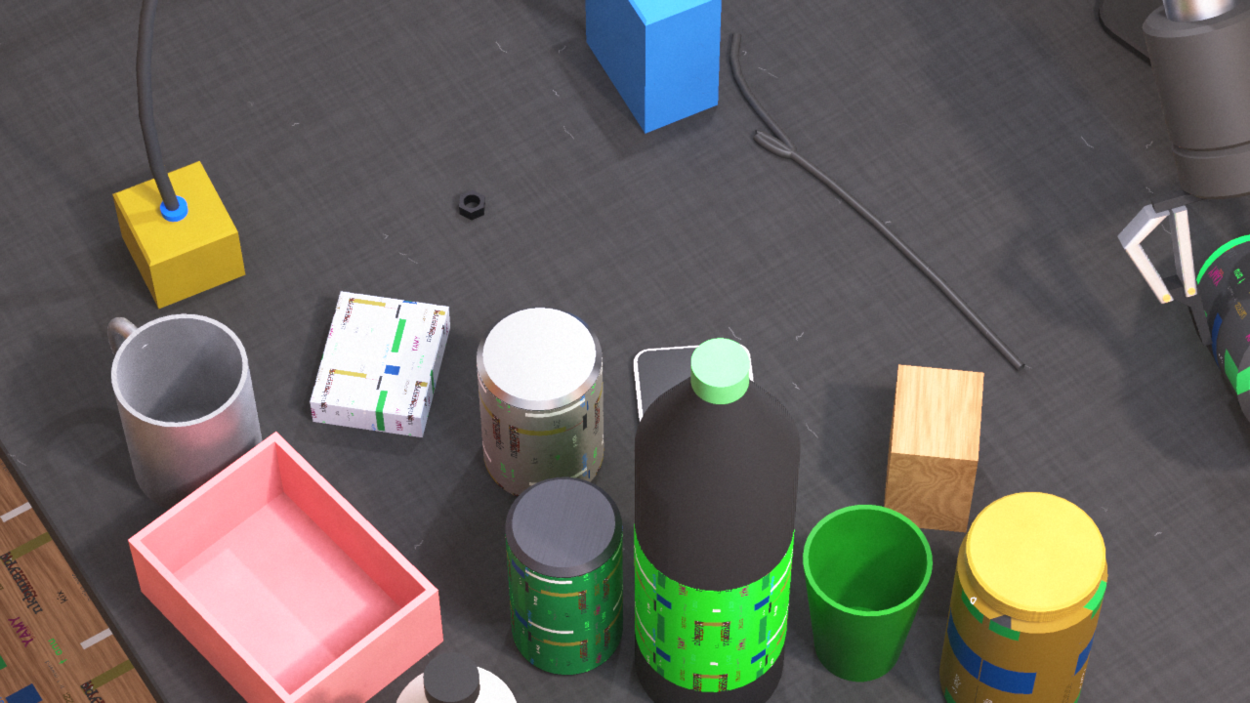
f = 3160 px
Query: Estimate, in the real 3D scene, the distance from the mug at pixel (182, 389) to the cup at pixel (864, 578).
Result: I get 44 cm.
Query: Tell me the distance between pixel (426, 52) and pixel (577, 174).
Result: Just about 15 cm.
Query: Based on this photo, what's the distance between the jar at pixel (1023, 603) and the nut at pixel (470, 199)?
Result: I get 52 cm.
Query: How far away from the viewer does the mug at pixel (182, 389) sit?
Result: Around 195 cm.
